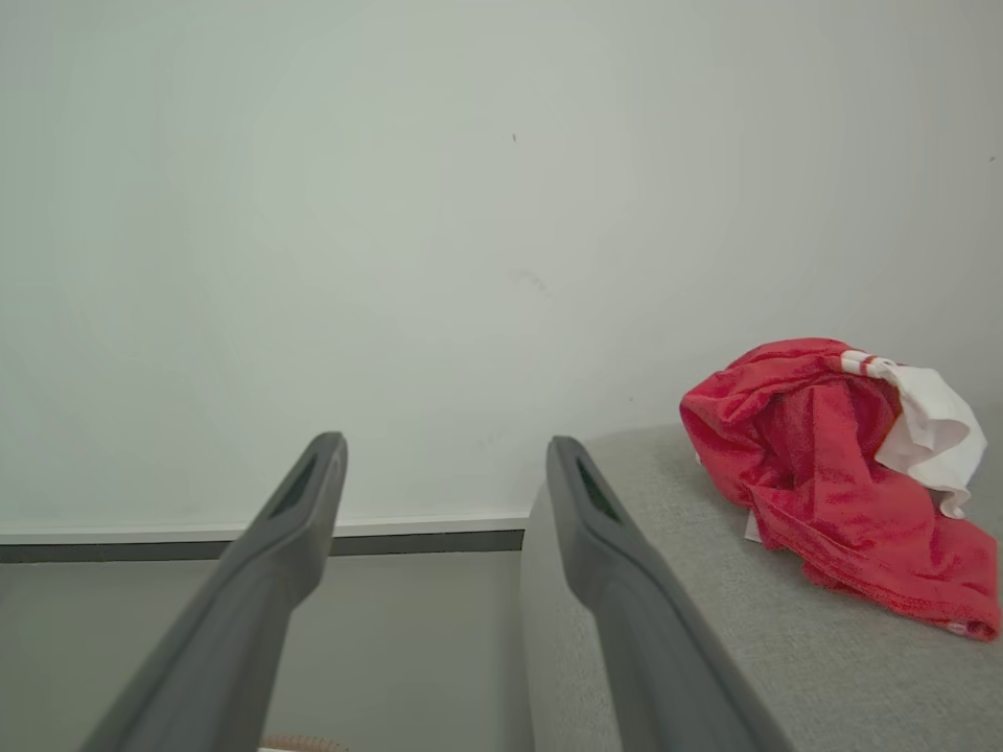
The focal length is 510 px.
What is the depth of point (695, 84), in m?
0.531
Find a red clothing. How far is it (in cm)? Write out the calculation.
Position in the image: (790, 419)
Edges: (750, 352), (926, 620)
Size in the image = sqrt((926 - 750)**2 + (620 - 352)**2) = 321 px
Physical size ~ 17.2 cm
Depth = focal length * physical size / size in the image = 510 * 17.2 / 321 = 27.3 cm
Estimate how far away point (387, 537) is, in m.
0.823
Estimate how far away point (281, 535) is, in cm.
8.0
